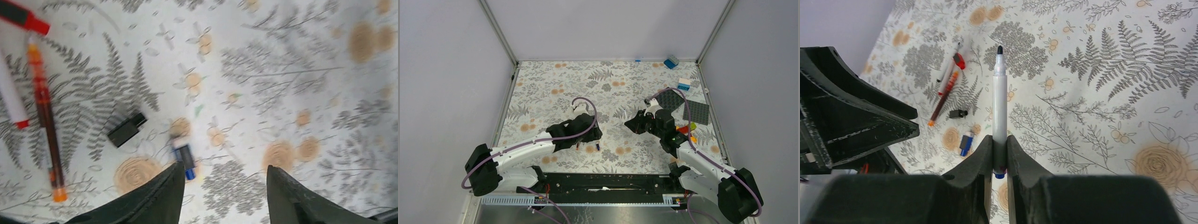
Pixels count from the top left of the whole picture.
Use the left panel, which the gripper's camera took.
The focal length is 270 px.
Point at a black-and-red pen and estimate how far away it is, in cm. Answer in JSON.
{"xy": [15, 12], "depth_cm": 17.1}
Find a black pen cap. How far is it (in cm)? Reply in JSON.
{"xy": [127, 129], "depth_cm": 21.2}
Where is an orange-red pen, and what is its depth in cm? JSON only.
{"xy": [46, 121], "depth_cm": 19.2}
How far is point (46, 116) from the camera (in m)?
0.19
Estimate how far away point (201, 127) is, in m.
0.25
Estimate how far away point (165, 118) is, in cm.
23.5
